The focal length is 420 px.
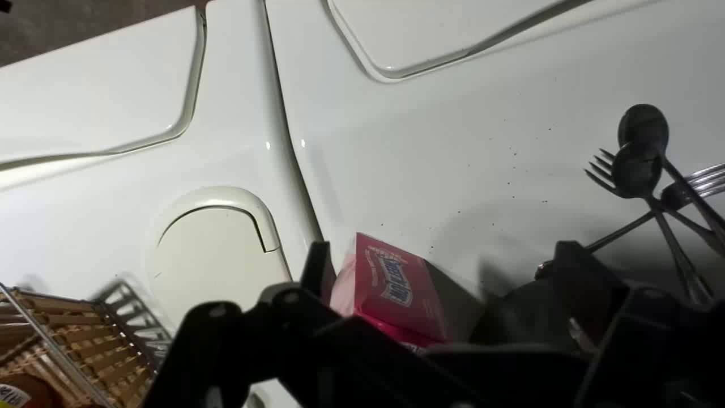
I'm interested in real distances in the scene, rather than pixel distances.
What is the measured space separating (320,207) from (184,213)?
12.1 cm

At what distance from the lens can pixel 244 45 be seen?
367mm

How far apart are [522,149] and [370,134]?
131 millimetres

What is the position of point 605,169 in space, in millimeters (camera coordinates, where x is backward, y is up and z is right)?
(-351, 31, 203)

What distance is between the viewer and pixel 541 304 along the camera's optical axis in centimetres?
33.6

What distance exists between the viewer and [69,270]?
40.8 centimetres

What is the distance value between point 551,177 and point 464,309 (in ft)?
0.468

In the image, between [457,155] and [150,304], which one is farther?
[150,304]

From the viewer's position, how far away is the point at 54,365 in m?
0.425

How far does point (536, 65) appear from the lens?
1.114ft

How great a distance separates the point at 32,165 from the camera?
0.392 m

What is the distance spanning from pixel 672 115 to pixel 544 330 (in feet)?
0.666

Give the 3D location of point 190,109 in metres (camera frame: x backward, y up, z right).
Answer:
(-0.370, 0.086, -0.155)

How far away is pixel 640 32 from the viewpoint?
1.075 ft

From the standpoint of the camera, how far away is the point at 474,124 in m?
0.353

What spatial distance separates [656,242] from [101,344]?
49.4 centimetres

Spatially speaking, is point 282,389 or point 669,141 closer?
point 669,141

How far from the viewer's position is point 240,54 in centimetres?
36.6

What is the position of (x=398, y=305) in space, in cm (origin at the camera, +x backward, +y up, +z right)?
(-27.0, -6.4, 2.2)

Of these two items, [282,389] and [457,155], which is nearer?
[457,155]

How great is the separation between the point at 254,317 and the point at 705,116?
1.283 feet
